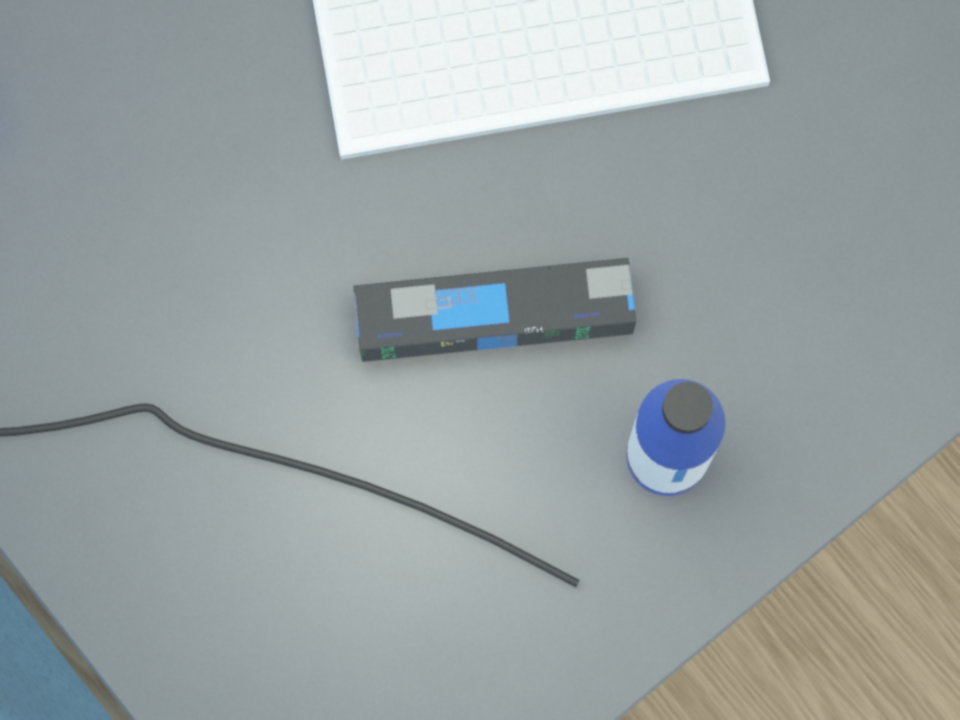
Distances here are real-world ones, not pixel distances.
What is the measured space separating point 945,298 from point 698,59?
236 mm

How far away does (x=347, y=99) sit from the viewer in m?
1.691

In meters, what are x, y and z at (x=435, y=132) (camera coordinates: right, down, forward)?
(-0.031, -0.156, 1.689)

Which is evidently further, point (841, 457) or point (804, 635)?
point (804, 635)

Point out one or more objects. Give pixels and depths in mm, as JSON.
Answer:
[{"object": "box", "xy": [494, 309], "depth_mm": 1637}]

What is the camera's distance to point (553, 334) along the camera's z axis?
1647 mm

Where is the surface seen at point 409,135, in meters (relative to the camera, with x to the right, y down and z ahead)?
(-0.048, -0.154, 1.688)

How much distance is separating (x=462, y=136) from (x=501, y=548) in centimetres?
28.7

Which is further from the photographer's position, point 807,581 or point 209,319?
point 807,581

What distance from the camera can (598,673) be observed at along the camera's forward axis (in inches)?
64.01

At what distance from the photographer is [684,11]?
67.06 inches

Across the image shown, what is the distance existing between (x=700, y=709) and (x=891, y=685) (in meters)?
0.201

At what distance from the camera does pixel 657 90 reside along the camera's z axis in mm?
1695

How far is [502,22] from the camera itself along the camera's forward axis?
67.01 inches

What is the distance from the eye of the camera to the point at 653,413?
1515 mm

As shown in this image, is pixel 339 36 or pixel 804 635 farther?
pixel 804 635

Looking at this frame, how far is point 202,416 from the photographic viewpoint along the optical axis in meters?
1.662

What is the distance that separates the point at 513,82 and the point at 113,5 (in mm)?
288
